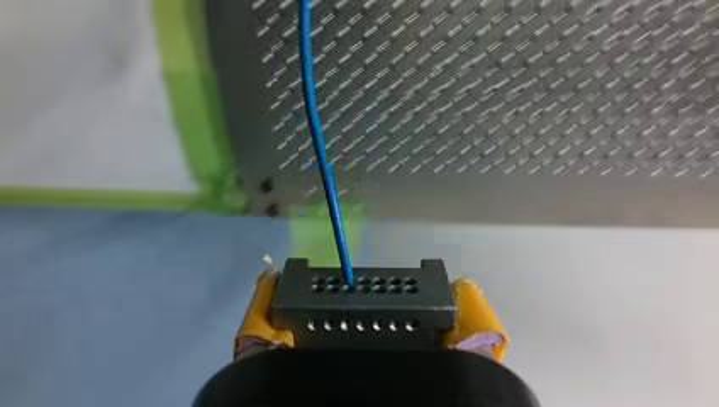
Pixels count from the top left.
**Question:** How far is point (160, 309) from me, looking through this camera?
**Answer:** around 652 mm

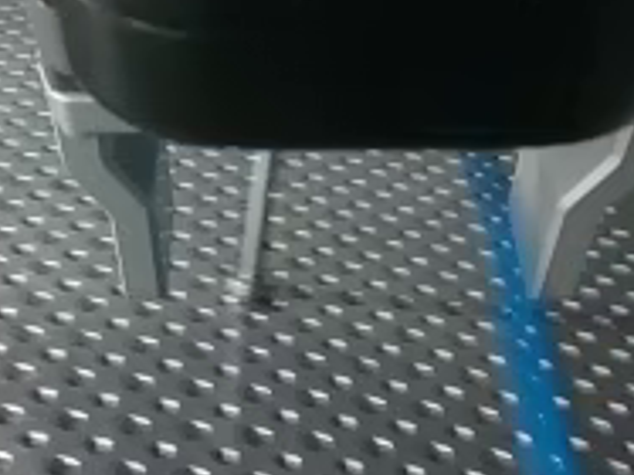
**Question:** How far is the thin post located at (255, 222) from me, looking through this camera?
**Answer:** around 379 mm

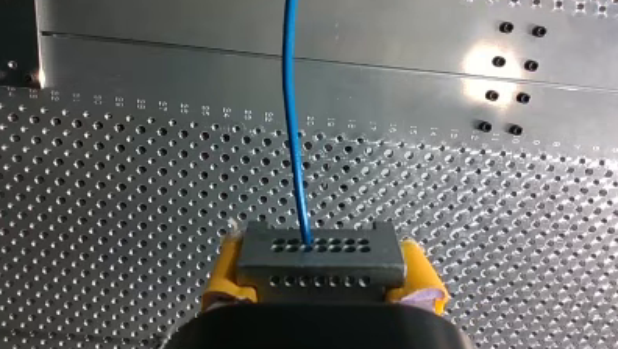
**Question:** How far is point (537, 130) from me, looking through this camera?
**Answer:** around 451 mm

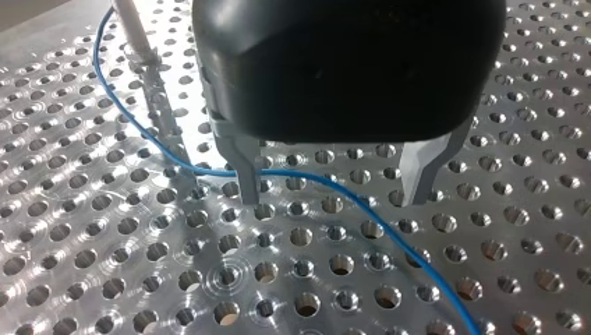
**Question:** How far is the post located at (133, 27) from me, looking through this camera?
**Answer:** around 237 mm

